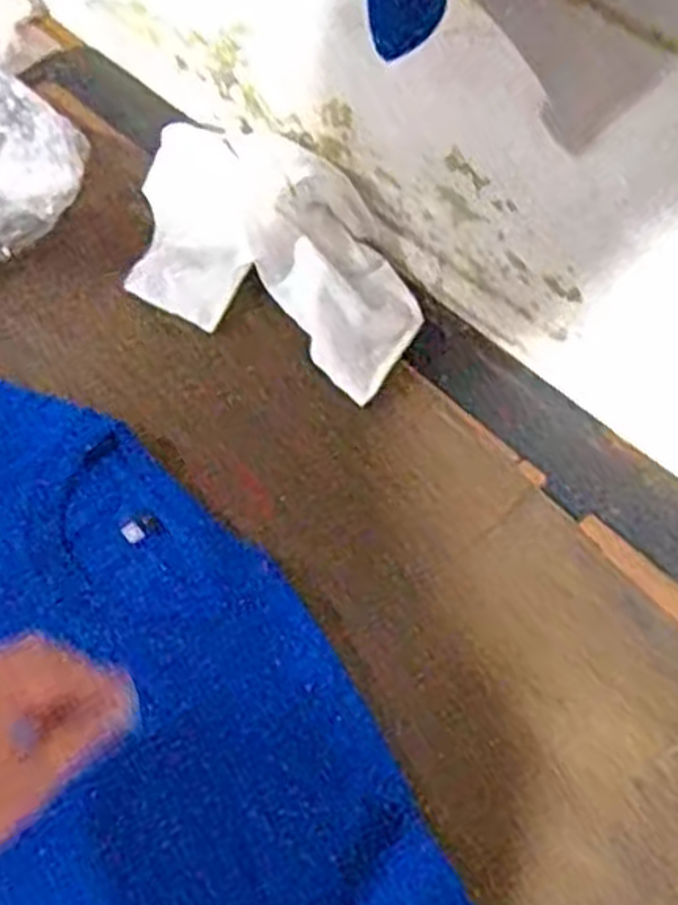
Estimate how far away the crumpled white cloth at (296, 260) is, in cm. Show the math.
Endpoints: (143, 186), (424, 320)
Real size ≈ 23.5 cm
Apparent size = √((424 − 143)² + (320 − 186)²) = 311 px
Focal length ≈ 980 px
Distance from the camera = focal length × real size ÷ apparent size = 980 × 23.5 ÷ 311 = 74.1 cm
